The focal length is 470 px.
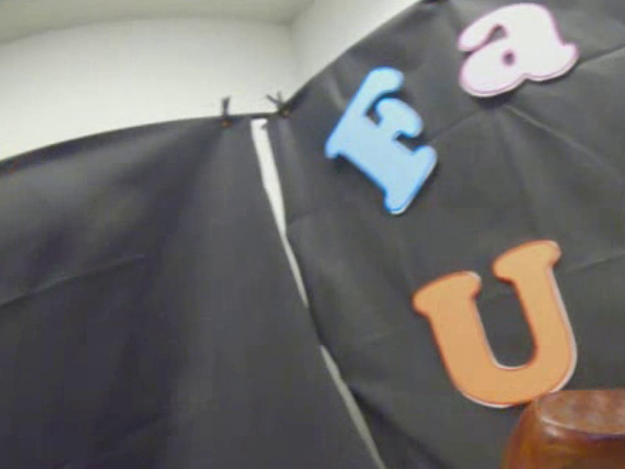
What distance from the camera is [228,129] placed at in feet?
4.201

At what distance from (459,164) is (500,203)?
0.452 ft

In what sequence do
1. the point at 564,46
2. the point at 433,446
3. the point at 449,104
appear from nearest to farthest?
the point at 564,46
the point at 433,446
the point at 449,104

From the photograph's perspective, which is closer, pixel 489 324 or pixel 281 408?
pixel 489 324

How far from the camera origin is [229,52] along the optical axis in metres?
1.474

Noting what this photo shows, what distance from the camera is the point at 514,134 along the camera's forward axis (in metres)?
0.789

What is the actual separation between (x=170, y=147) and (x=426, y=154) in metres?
0.807

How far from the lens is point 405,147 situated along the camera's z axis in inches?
37.57

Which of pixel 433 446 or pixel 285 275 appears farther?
pixel 285 275

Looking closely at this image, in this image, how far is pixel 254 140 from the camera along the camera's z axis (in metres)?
1.258

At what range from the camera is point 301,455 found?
88.1 centimetres

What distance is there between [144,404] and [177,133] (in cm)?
84.8

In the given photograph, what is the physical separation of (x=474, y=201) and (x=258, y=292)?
0.509m

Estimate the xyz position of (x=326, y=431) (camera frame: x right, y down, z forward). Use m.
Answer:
(0.006, 0.444, 0.865)

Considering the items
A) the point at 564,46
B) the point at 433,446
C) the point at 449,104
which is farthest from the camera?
the point at 449,104

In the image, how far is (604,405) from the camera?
0.063m

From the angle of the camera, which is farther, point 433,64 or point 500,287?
point 433,64

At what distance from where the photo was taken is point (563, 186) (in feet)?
2.311

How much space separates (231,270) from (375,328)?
0.380m

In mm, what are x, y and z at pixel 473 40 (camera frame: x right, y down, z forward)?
(284, -493, 880)

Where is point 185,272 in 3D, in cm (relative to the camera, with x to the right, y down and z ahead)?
(-33.3, 8.8, 114.9)

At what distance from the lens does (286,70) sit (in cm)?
160.5

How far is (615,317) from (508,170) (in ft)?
1.204
